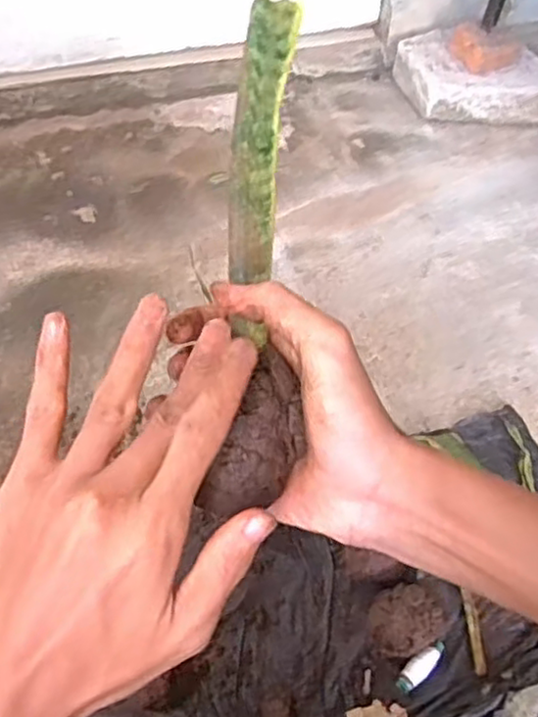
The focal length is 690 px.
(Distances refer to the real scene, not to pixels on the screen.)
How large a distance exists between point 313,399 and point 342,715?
46.9 cm

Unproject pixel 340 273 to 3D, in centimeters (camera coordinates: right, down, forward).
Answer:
(9.9, -11.6, 96.6)

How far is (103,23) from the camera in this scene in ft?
3.58

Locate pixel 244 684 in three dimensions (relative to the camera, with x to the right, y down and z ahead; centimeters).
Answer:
(-2.3, 30.8, 64.3)

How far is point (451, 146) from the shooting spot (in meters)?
1.14

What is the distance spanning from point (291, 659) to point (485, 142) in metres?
0.86

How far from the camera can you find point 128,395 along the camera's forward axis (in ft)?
0.87

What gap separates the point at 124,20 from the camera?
1093mm

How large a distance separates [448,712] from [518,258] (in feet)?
2.01

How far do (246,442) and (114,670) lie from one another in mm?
98

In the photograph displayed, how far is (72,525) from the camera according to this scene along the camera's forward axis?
23.9 centimetres

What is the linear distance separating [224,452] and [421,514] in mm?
85

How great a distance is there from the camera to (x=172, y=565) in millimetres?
245

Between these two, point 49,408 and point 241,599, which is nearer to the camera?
point 49,408

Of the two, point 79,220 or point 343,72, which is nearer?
point 79,220

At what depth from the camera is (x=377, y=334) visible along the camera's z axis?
89.3cm

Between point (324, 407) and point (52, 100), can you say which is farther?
point (52, 100)

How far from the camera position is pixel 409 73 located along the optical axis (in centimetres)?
119.2

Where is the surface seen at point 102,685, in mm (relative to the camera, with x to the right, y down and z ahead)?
(-60, 118, 244)

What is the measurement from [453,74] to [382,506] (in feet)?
3.33

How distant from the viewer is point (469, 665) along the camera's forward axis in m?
0.66

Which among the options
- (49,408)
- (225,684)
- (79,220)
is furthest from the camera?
(79,220)

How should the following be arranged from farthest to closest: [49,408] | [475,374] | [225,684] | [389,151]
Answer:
[389,151] > [475,374] > [225,684] > [49,408]
